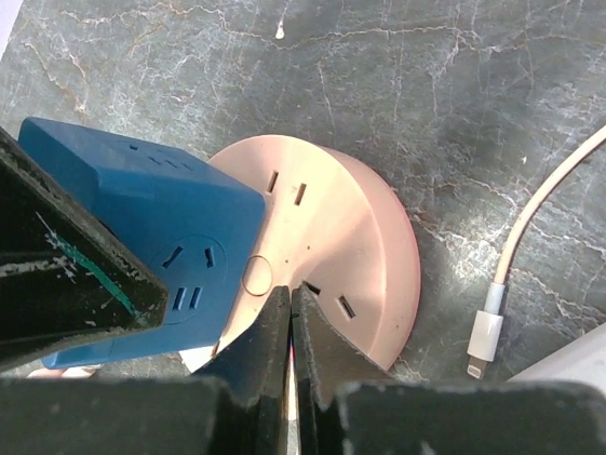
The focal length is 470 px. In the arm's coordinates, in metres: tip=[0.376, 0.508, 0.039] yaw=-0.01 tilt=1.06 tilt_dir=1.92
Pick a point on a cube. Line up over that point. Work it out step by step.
Cube: pixel (157, 225)
Spot straight below the gripper: (342, 291)
Error right in the picture ≈ -0.020 m
Error up in the picture ≈ 0.021 m
Picture right, in the arm's axes = (cos(yaw), sin(yaw)) = (cos(-0.01), sin(-0.01)) = (1.000, -0.010)
Picture up, in the arm's axes = (-sin(yaw), cos(yaw)) = (0.010, 1.000)
Move = error right × picture right + error up × picture up = -0.020 × (1.000, -0.010) + 0.021 × (0.010, 1.000) = (-0.020, 0.021) m
Goal = tip + move = (0.376, 0.508) + (-0.020, 0.021) = (0.356, 0.529) m
Length of the move = √((-0.020)² + 0.021²) = 0.029 m
Lined up already (within 0.02 m)? 0.029 ≥ 0.02, so no
